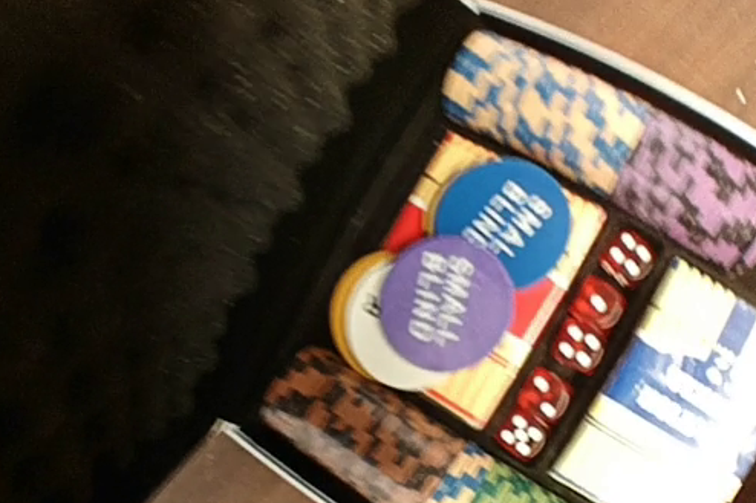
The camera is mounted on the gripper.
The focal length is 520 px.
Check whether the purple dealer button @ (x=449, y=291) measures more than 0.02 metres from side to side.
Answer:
yes
